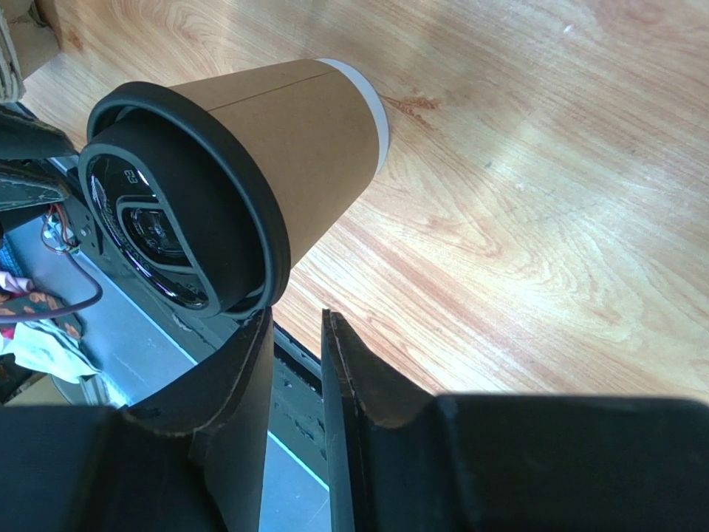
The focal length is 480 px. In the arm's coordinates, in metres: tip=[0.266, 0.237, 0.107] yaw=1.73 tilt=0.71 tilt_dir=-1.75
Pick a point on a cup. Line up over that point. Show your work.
Cup: at (301, 127)
Where the gripper would land: (433, 197)
Offset right in the picture: about -0.029 m
Offset up in the picture: about 0.043 m
Picture right, in the arm's axes = (cos(yaw), sin(yaw)) = (cos(1.73), sin(1.73)) = (-0.159, 0.987)
Picture up, in the arm's axes = (-sin(yaw), cos(yaw)) = (-0.987, -0.159)
Move = offset right * picture right + offset up * picture up = -0.029 * (-0.159, 0.987) + 0.043 * (-0.987, -0.159) = (-0.038, -0.035) m
New position = tip + move = (0.266, 0.237) + (-0.038, -0.035) = (0.228, 0.202) m
Length of the move = sqrt((-0.038)^2 + (-0.035)^2) = 0.052 m
Lined up before moving (within 0.02 m)? 0.052 >= 0.02, so no
